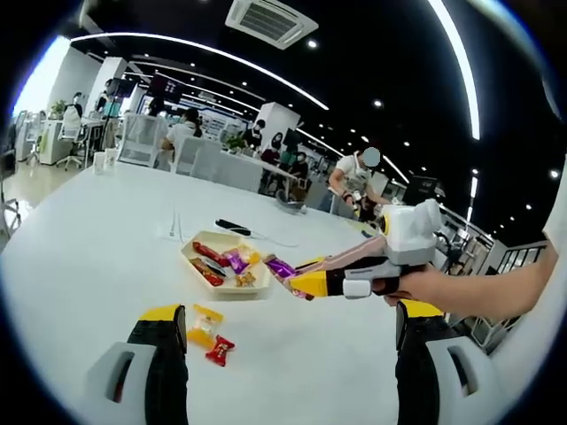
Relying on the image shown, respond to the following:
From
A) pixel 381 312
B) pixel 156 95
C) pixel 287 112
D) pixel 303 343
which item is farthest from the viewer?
pixel 287 112

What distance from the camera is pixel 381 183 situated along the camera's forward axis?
17.051 feet

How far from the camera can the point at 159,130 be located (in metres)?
1.463

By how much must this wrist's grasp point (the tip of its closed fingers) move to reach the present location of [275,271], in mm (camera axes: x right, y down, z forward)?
(-15, 21, 121)

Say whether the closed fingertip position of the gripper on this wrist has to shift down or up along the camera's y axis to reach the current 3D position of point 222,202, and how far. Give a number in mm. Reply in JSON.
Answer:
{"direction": "up", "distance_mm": 119}

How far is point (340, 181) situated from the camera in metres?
1.564

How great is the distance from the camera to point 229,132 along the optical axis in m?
5.312

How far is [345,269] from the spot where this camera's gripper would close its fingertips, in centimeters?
11.8

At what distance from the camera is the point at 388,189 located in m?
5.110

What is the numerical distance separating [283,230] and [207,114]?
6.019m

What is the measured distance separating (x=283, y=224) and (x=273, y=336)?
0.591 metres

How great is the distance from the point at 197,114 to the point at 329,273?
7.221ft

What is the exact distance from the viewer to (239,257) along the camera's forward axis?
0.440 meters

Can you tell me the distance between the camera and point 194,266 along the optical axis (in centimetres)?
34.3

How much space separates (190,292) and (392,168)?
20.382 feet

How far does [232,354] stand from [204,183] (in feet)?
2.848

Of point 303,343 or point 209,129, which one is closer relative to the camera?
point 303,343

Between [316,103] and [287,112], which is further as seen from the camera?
[287,112]

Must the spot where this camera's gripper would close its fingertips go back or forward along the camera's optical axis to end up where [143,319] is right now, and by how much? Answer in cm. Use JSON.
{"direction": "back", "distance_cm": 5.8}

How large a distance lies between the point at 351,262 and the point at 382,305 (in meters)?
0.444

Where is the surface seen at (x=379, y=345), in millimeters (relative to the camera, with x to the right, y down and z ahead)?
(220, 307, 334)

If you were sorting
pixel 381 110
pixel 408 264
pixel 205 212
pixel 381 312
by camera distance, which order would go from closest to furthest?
pixel 408 264, pixel 381 312, pixel 205 212, pixel 381 110

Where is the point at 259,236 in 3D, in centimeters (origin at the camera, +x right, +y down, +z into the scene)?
(-9.8, 6.4, 63.4)

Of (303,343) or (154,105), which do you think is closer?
(303,343)

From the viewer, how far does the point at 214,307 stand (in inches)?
11.54

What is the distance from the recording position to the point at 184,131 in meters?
1.641

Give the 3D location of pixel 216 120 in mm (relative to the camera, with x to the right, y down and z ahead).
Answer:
(-2292, -3130, 5151)
